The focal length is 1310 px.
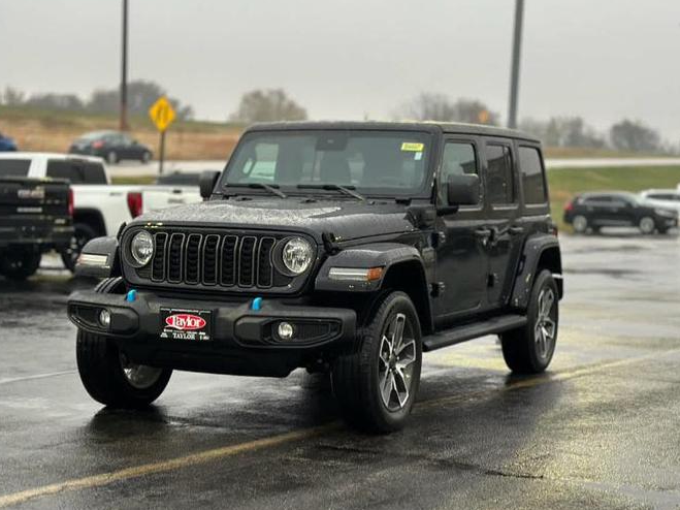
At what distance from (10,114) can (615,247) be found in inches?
1922

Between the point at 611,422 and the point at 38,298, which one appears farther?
the point at 38,298

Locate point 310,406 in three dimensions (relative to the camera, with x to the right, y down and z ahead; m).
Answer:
(-0.21, 1.08, 9.32)

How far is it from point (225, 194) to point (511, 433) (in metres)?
2.76

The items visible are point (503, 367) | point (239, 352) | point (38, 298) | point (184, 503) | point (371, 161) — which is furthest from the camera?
point (38, 298)

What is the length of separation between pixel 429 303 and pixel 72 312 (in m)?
2.40

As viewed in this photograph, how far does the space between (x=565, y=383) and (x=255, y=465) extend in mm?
4121

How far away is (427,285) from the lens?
8883 millimetres

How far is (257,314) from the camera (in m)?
7.76

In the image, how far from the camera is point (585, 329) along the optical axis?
1484 centimetres

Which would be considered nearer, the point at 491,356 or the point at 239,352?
the point at 239,352

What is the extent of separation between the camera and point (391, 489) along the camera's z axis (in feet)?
22.2

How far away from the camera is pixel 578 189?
68.9 meters

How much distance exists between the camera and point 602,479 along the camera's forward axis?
7175mm

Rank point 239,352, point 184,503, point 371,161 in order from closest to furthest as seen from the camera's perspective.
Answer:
point 184,503 < point 239,352 < point 371,161

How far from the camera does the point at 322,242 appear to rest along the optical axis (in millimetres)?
7949

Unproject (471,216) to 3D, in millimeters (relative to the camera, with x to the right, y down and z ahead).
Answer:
(982, -290, 9870)

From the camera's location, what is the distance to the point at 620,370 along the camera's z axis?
11566 millimetres

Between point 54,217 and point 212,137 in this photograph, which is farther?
point 212,137

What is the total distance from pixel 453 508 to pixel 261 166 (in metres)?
3.99

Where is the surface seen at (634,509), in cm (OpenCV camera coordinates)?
(146, 126, 652)

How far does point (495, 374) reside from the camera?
11235 millimetres

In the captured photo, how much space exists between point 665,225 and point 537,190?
120 feet
